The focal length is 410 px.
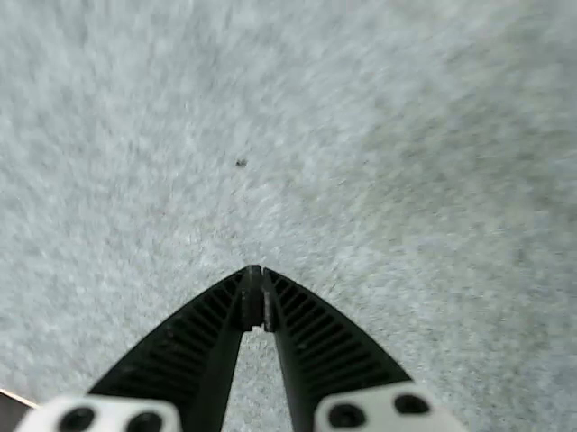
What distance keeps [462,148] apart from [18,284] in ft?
0.91

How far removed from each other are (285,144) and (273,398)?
168 mm

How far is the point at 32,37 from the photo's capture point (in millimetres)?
213

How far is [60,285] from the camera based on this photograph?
257 mm

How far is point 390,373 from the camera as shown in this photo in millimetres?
84

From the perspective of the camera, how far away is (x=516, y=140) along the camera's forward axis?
223 millimetres

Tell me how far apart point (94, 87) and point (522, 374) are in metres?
0.31

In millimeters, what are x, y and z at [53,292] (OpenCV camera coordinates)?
(-141, 51, 259)

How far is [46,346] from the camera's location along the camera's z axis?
0.27m

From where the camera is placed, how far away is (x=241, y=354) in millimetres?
267

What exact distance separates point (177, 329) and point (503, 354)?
0.789 ft

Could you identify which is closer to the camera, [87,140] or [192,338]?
[192,338]

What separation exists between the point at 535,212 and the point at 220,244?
18.2cm

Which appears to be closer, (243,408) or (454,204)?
(454,204)

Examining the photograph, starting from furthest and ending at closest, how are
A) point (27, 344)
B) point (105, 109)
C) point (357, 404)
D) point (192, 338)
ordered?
point (27, 344), point (105, 109), point (192, 338), point (357, 404)

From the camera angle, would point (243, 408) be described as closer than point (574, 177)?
No

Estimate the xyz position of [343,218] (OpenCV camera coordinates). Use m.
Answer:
(0.039, 0.004, 0.238)

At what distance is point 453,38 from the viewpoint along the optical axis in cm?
20.7

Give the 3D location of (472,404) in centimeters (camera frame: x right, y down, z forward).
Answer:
(12.9, 12.8, 27.2)

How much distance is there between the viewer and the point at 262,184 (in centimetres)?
23.4

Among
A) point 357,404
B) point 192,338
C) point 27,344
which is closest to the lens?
point 357,404

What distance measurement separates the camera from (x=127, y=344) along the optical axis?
10.55 inches

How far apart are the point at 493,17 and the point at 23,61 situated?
0.24m
